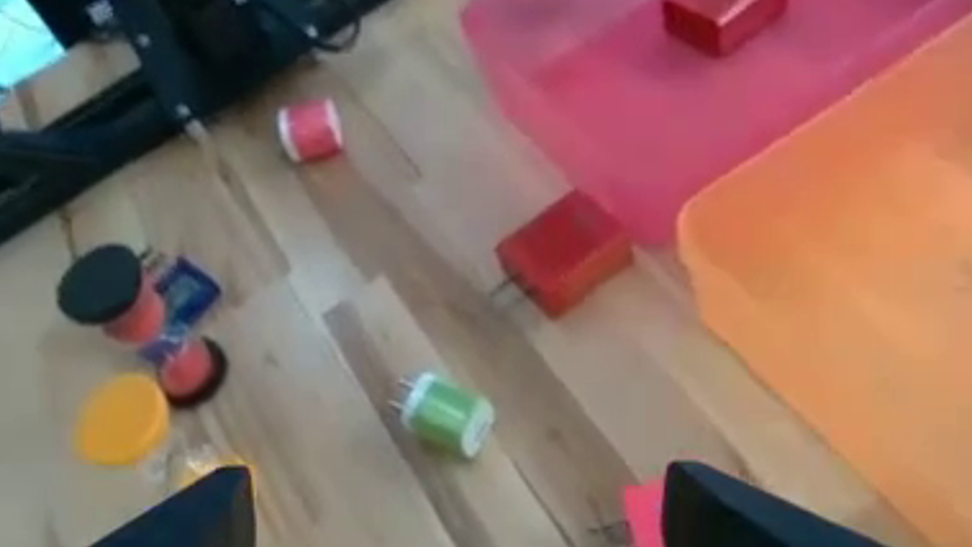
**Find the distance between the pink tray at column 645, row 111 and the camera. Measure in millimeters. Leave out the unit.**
489

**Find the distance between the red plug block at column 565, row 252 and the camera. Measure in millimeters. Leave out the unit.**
426

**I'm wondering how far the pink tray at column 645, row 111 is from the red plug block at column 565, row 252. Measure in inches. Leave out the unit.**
5

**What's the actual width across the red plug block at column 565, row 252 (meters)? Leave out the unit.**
0.06

